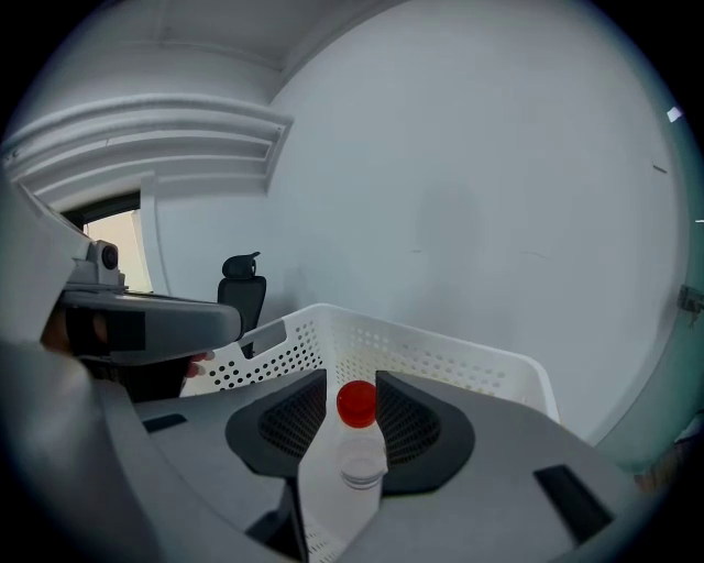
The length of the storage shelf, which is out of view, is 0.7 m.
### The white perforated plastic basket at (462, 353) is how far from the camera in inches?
6.9 inches

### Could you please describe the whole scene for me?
A gripper with dark, textured fingertips is holding a clear item with a round red top over a white basket. Another gripper-like device reaches in from the left, with part of a hand visible near it. Behind them are a plain pale wall, a black chair and an opening on the left.

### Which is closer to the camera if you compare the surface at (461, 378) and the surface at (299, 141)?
the surface at (461, 378)

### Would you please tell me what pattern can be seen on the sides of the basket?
Rows of small holes

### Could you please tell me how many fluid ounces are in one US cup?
8 US fluid ounces

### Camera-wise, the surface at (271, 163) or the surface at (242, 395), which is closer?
the surface at (242, 395)

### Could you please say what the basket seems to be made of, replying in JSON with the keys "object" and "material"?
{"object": "basket", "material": "plastic"}

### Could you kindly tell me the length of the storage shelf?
0.7 m

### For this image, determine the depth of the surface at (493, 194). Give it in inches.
16.0 inches

